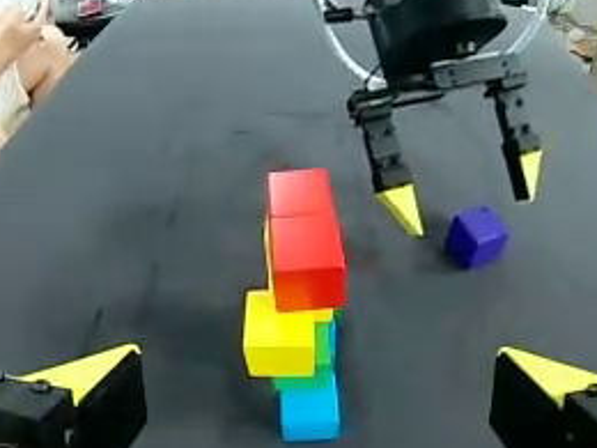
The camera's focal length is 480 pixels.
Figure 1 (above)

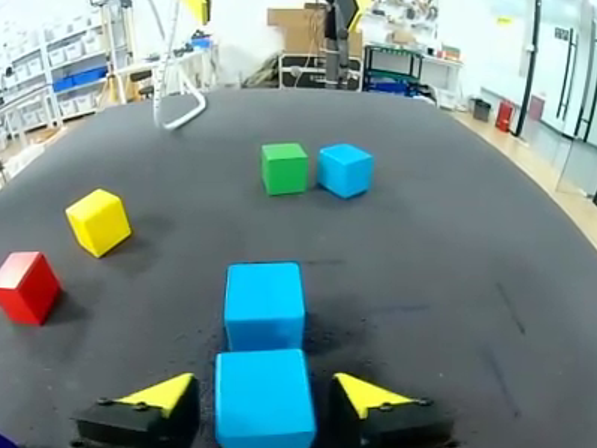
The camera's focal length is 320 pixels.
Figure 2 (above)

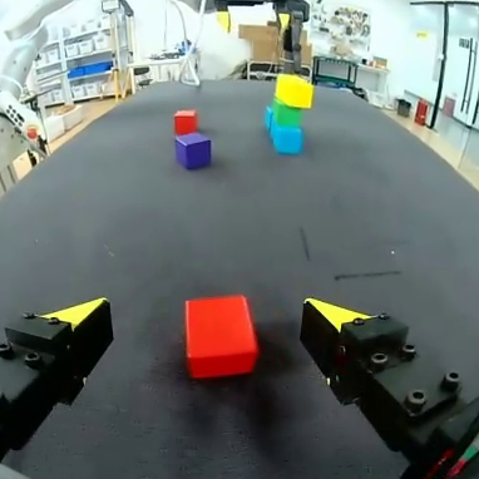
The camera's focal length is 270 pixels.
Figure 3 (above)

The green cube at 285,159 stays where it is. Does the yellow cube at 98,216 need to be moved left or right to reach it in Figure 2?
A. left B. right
B
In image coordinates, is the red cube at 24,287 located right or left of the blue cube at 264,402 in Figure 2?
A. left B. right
A
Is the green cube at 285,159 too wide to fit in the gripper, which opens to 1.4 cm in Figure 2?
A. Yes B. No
A
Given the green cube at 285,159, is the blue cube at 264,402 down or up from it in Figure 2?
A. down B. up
A
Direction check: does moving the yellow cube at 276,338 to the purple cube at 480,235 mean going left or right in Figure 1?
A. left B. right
B
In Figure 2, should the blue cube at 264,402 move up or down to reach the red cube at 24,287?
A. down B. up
B
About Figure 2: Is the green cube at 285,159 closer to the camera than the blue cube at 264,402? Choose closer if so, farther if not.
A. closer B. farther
B
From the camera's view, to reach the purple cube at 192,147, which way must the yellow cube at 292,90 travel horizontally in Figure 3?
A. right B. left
B
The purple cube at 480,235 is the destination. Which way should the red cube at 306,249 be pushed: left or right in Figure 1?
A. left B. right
B
